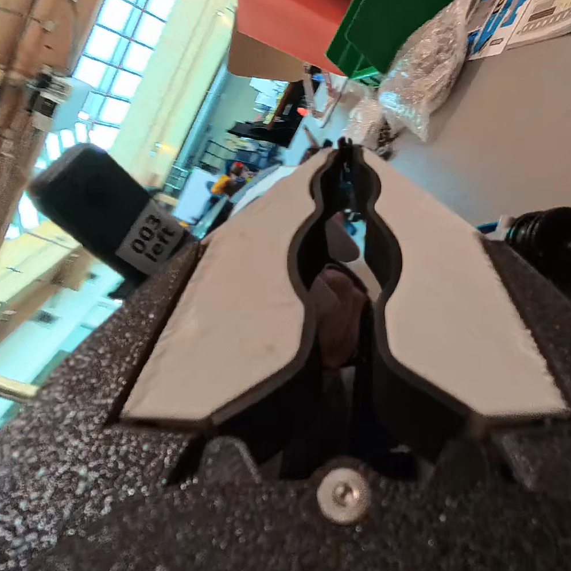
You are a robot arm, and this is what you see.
depth reading for the point at column 343, row 28 (centimetres): 61.5
the point at column 39, row 426 camera range (centimetres): 7.3
distance from the point at column 426, row 246 to the point at column 343, row 28 (centimetres): 64.7
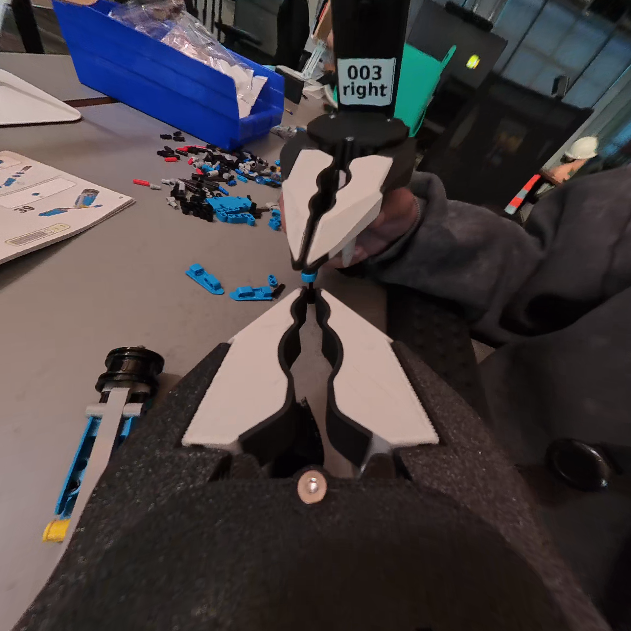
depth reading for the point at column 1, row 493 (centimetres): 12.2
the point at column 30, row 579 camera range (centimetres): 11.0
distance from the point at column 1, row 493 to the point at column 135, row 14 (centimetres): 64.6
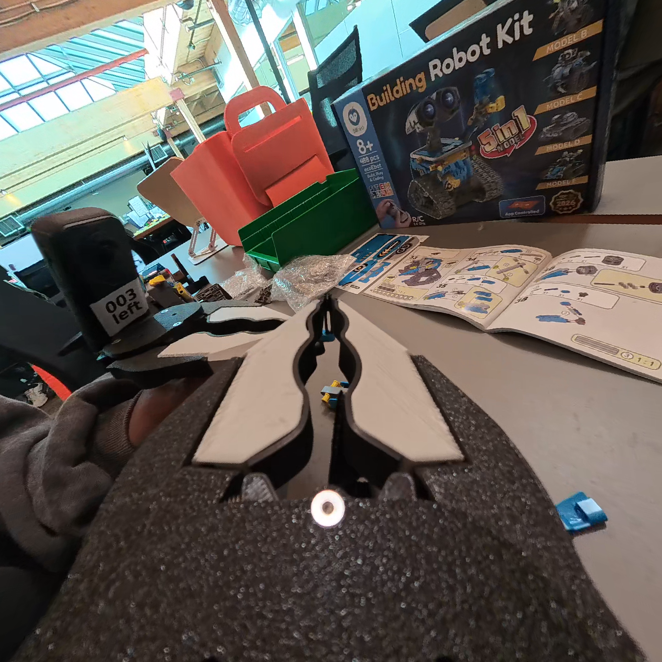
depth reading for the point at column 26, row 61 (centimetres): 391.2
the point at column 365, row 127 camera range (centimetres): 42.6
distance from the point at column 26, row 61 to the point at column 65, row 86 (centimetres): 42.3
